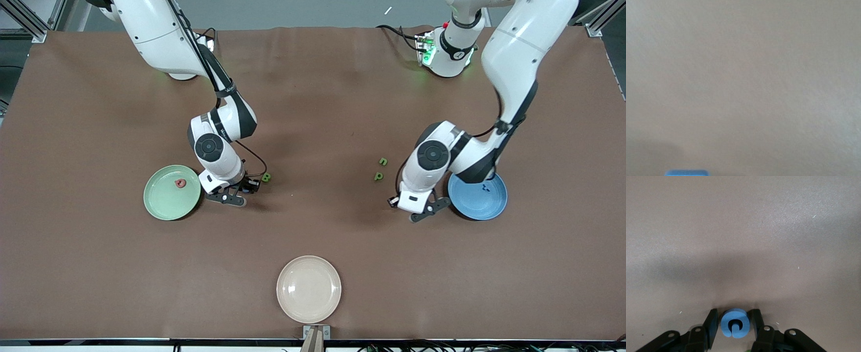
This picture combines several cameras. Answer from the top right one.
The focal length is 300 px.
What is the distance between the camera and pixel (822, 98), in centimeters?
20cm
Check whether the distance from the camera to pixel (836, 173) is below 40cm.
yes
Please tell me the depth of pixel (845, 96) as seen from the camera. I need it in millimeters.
206mm
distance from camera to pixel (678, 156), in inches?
8in
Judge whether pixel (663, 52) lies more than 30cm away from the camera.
no
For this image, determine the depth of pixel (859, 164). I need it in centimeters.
21cm
